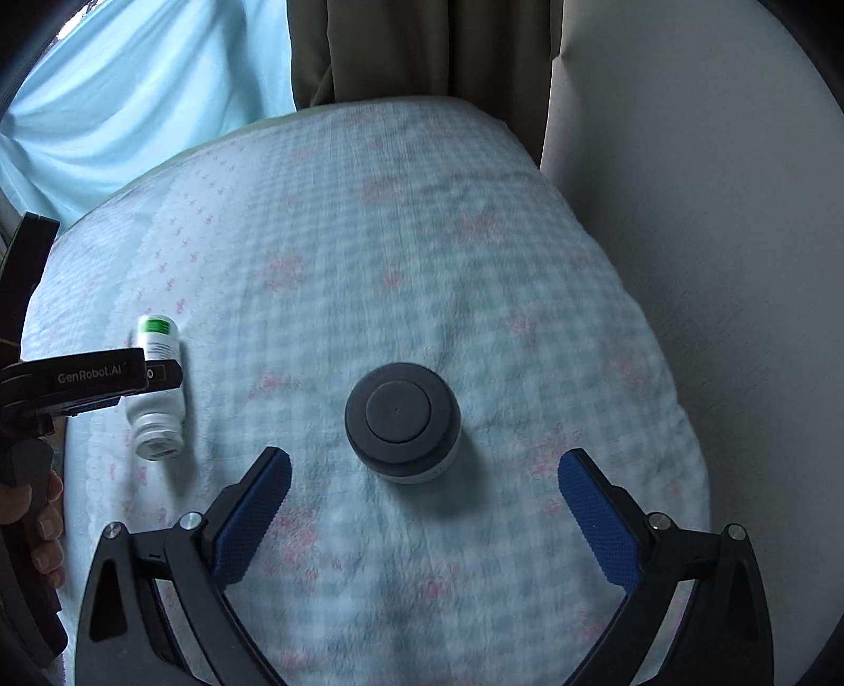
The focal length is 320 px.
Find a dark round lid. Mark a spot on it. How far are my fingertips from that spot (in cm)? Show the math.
Where the fingertips would meet: at (424, 448), depth ≈ 12.9 cm
Dark round lid: at (402, 413), depth ≈ 13.7 cm
Forward = object depth - fingertip depth = 13.7 - 12.9 = 0.8 cm
Right of the fingertips ≈ -0.9 cm
Down from the fingertips ≈ -1.3 cm
Distance = √(forward² + right² + down²) = √(0.8² + (-0.9)² + (-1.3)²) = 1.8 cm
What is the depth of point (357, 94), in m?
0.437
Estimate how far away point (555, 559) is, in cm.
14.1
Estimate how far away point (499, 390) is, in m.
0.187
